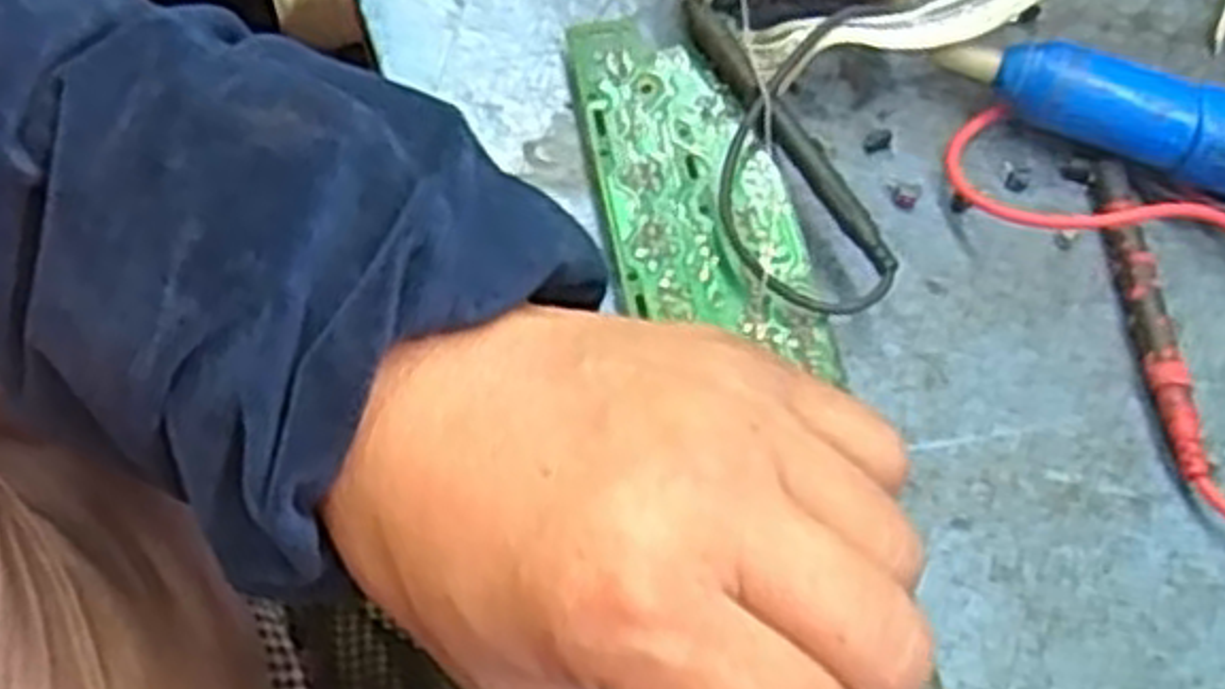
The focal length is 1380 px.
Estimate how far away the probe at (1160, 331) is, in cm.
37.6
